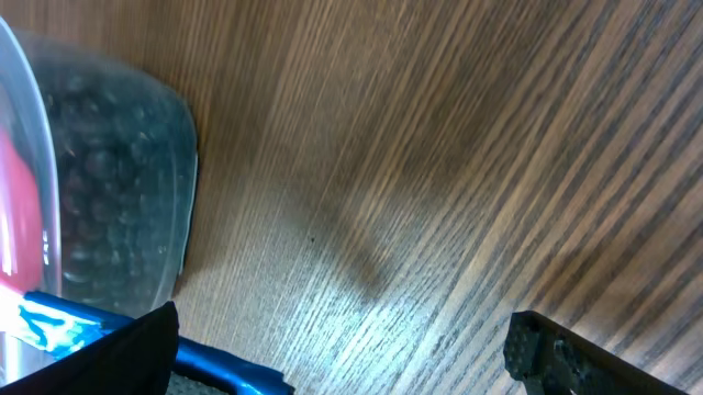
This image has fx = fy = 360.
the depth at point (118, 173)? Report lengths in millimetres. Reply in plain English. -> About 125 mm from the camera.
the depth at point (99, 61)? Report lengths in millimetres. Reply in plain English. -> About 133 mm from the camera.
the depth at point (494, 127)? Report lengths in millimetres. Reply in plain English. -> About 102 mm from the camera.
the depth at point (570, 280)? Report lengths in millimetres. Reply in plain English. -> About 99 mm from the camera.
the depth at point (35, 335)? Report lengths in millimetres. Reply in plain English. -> About 105 mm from the camera.
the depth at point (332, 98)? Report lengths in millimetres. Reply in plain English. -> About 125 mm from the camera.
